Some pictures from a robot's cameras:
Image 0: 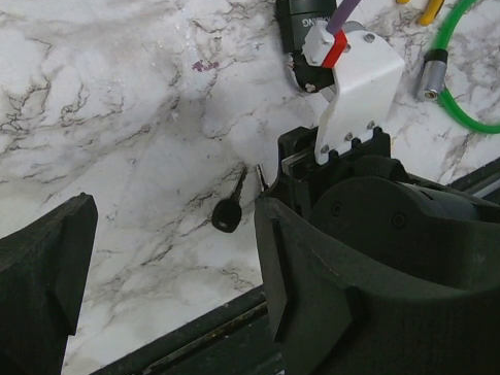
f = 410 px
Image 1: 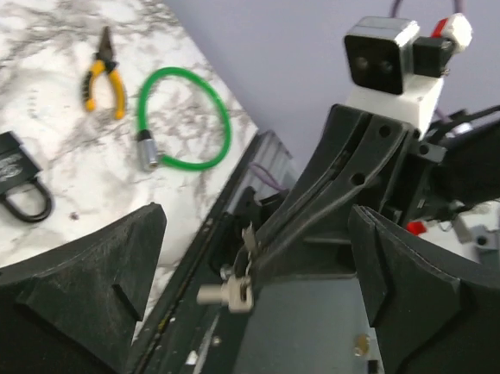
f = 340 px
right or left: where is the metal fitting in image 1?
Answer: Left.
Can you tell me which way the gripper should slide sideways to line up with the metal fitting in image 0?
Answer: Right.
